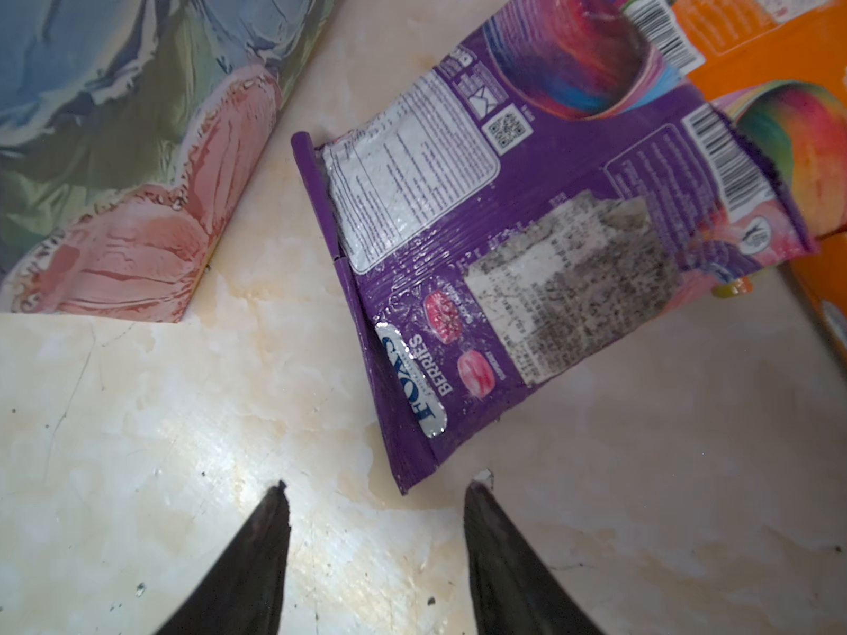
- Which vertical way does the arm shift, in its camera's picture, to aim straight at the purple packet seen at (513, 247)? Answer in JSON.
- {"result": "up"}
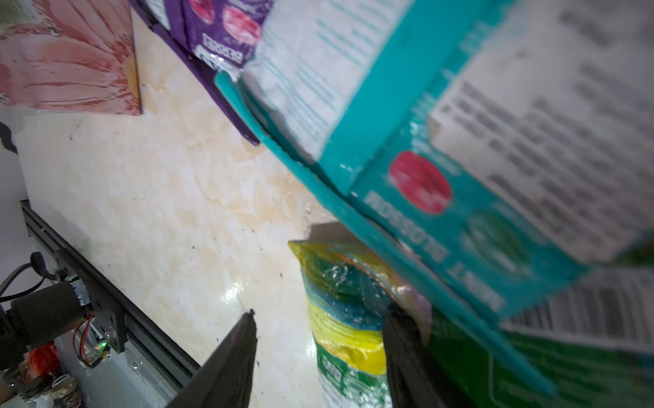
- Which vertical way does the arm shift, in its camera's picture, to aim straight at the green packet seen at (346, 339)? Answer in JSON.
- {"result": "down"}
